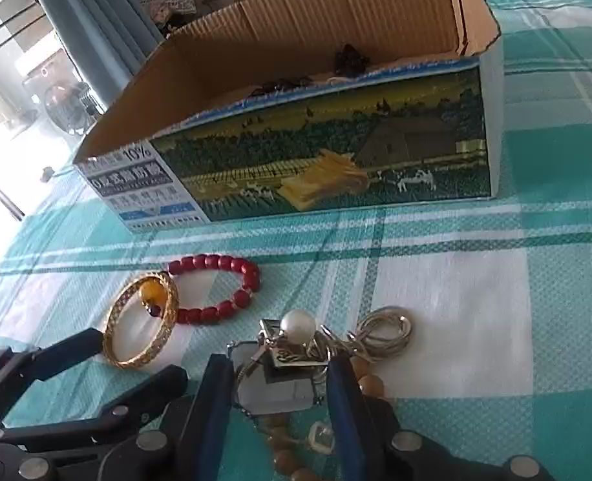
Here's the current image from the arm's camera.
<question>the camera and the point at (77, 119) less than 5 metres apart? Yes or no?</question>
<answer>yes</answer>
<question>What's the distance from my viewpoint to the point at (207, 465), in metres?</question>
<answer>about 0.073 metres</answer>
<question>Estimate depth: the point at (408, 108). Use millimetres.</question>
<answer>about 171 millimetres</answer>
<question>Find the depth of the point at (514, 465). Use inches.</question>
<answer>about 2.5 inches</answer>
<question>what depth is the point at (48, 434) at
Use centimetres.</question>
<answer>about 13.0 centimetres</answer>
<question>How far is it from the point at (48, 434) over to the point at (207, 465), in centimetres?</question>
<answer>about 10.9 centimetres</answer>
